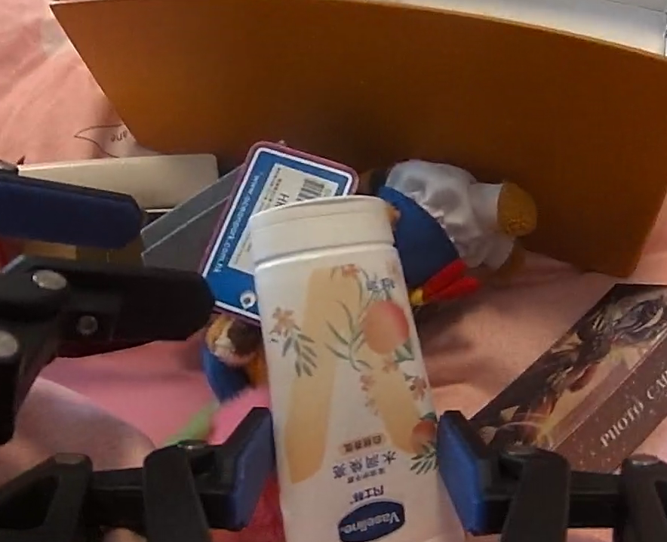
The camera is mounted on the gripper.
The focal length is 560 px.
What distance separates pixel <182, 42> from the camera, in cm? Just the number.
23

How far is pixel <182, 42> to pixel <604, 57>, in cm? Just the number.
18

How far would I have to move to get from pixel <285, 140> to pixel <19, 70> in a straight line, in cm? Just the number.
23

Nearer to camera: pixel <285, 140>, or pixel <629, 102>?
pixel <629, 102>

